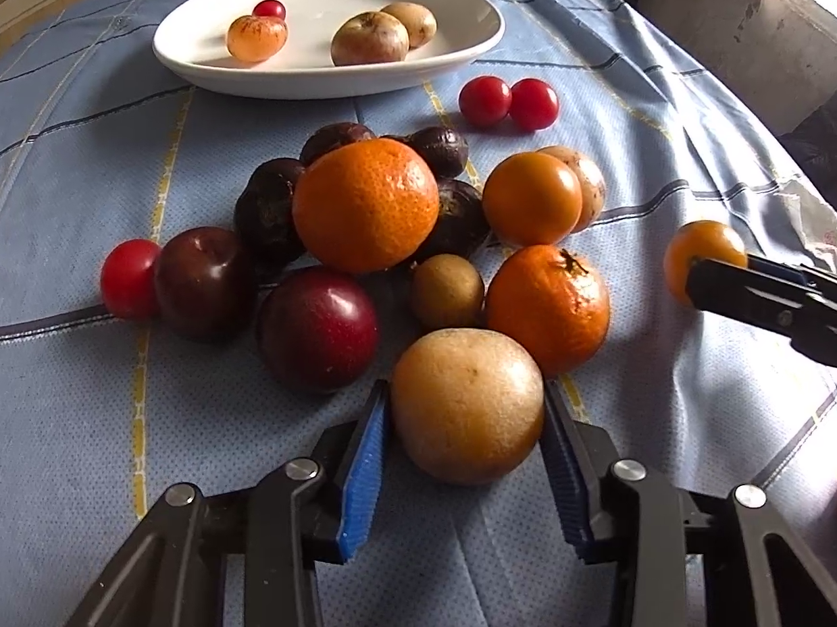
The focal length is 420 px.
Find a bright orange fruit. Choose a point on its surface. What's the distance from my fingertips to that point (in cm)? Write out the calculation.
Where the fingertips would meet: at (463, 398), depth: about 13.1 cm
Bright orange fruit: at (367, 202), depth: about 10.9 cm
Forward = object depth - fingertip depth = 10.9 - 13.1 = -2.2 cm
Right of the fingertips: about -2.6 cm
Down from the fingertips: about -5.8 cm
Total distance = sqrt(forward^2 + right^2 + down^2) = sqrt((-2.2)^2 + (-2.6)^2 + (-5.8)^2) = 6.7 cm
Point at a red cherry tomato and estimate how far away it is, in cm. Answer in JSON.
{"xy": [126, 281], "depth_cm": 11.0}
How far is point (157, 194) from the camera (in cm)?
15.8
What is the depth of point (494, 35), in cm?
23.0
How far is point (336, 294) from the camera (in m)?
0.115
